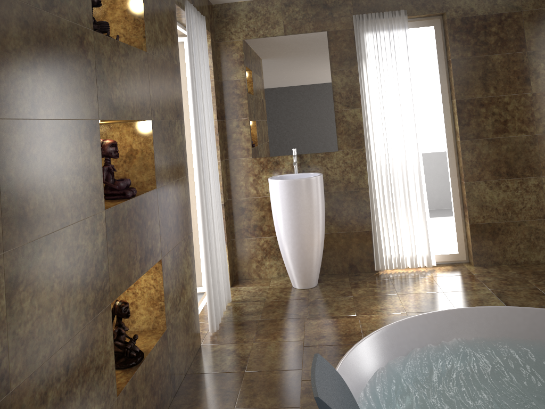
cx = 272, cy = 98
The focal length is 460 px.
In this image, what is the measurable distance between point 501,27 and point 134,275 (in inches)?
139

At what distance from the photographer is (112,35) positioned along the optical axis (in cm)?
245

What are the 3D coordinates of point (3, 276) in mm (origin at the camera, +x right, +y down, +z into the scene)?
(-708, 468, 1213)

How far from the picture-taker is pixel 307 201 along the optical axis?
3.66 metres

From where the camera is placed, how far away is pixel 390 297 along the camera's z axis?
3407 mm

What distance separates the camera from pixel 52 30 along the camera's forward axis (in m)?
1.55

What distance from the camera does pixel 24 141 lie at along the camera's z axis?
1347 mm

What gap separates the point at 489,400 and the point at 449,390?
0.55ft

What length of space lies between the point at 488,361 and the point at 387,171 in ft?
5.99

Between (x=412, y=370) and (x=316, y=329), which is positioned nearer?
(x=412, y=370)

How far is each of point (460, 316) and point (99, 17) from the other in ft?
8.52

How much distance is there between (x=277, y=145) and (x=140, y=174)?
6.14 ft

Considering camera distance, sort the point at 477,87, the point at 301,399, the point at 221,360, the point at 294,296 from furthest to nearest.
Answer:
the point at 477,87 → the point at 294,296 → the point at 221,360 → the point at 301,399

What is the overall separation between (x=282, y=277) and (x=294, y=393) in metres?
1.77

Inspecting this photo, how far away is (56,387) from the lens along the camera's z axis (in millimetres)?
1391

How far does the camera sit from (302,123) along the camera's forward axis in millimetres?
4106

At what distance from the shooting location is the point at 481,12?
4.01 meters

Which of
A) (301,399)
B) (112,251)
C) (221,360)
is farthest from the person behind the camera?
(221,360)

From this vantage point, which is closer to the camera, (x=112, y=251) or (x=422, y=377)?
(x=112, y=251)

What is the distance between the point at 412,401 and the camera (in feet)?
6.61

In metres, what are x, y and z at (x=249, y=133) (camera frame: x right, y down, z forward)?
(-0.21, 0.31, 4.16)

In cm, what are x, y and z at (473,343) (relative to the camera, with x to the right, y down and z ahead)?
(109, 132, 248)

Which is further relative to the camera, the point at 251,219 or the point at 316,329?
the point at 251,219
